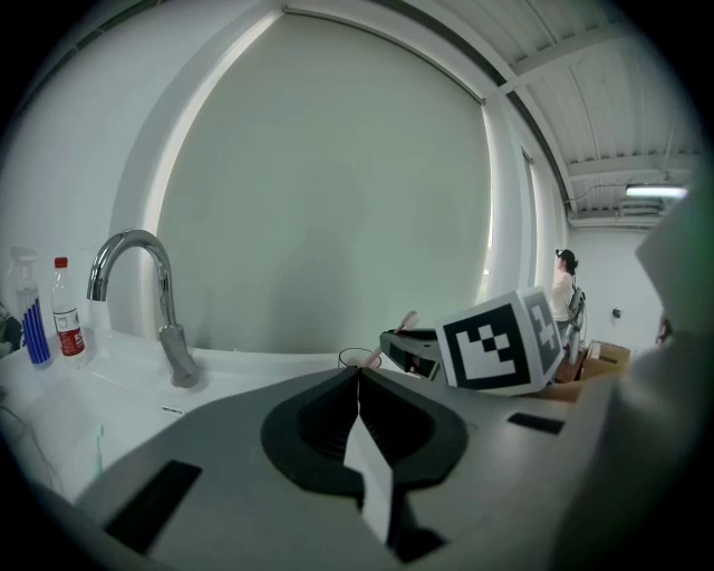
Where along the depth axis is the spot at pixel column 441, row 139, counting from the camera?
64.5 centimeters
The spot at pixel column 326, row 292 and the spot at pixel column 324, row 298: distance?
1.9 centimeters
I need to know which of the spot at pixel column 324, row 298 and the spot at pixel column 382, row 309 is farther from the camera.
the spot at pixel column 382, row 309
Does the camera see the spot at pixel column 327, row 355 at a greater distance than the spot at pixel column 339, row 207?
no
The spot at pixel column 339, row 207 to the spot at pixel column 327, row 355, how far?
43.2 centimeters
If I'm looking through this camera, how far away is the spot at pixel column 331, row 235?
51.1 centimeters
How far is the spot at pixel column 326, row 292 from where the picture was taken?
52.7 centimeters
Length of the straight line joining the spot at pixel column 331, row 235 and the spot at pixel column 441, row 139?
78.6 centimeters
